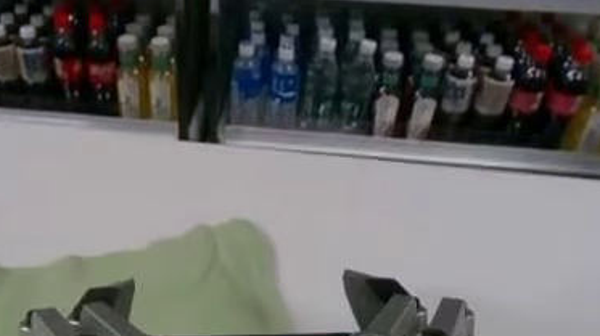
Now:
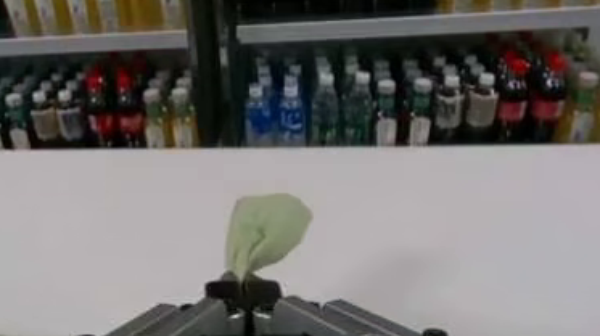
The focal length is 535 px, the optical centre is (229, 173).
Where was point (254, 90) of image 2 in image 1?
[245, 49]
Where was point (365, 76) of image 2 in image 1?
[371, 45]
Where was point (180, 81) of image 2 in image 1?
[163, 28]
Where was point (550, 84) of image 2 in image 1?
[572, 76]
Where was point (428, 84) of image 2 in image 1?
[439, 61]
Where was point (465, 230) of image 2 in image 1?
[543, 312]
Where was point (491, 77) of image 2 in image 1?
[509, 62]
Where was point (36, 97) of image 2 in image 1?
out of view
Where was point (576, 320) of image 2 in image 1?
out of view
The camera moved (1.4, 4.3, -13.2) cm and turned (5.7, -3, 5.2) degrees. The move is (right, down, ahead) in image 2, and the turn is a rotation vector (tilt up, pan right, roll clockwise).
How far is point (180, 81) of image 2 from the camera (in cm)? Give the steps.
Same point in image 1: (163, 28)
Lens distortion: small
Corrected for the turn = (163, 28) rotated by (-5.7, 3, -5.2) degrees = (182, 89)
Shift in y = 89 - 81 = 8 px, too small to triangulate
Estimated depth ≈ 133.1 cm
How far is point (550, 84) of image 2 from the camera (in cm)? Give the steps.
Same point in image 1: (572, 76)
Lens distortion: small
Corrected for the turn = (572, 76) rotated by (-5.7, 3, -5.2) degrees = (599, 95)
Shift in x = 599 - 550 = 49 px
Pixels from centre = 599 - 229 = 370 px
Depth = (focal length * move right - pixels from centre * move ahead) / shift = (535 * 1.4 - 370 * (-13.2)) / 49 = (749 - (-4884)) / 49 = 5633 / 49 = 115.0 cm
